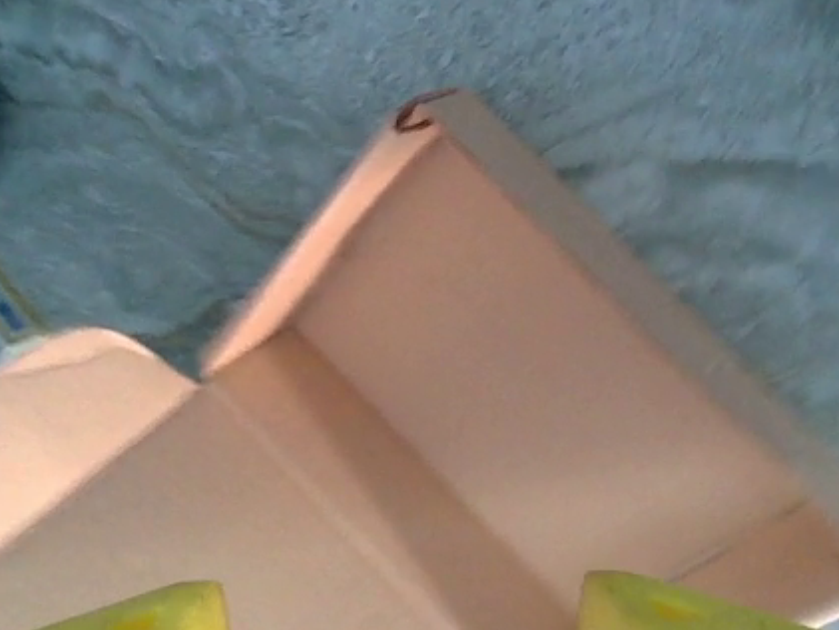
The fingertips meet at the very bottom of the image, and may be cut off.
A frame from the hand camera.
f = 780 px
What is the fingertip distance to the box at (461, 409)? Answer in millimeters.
Approx. 154 mm
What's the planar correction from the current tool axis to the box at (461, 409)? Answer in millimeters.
Right: 20 mm, then down: 58 mm
